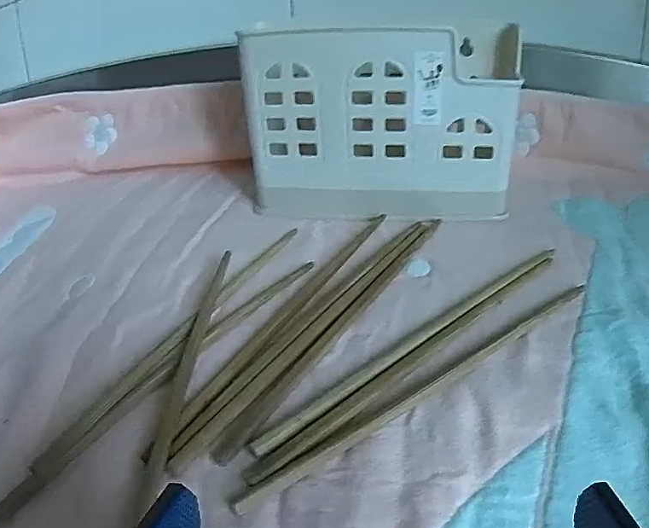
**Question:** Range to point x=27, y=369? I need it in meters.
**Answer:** 0.273

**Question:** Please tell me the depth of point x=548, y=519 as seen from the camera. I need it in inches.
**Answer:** 6.8

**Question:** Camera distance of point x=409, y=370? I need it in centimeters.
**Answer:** 24.6

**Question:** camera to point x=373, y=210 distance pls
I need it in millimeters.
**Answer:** 382

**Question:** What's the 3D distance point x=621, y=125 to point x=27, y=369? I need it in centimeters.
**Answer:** 50.3

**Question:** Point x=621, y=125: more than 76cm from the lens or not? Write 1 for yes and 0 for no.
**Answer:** 0

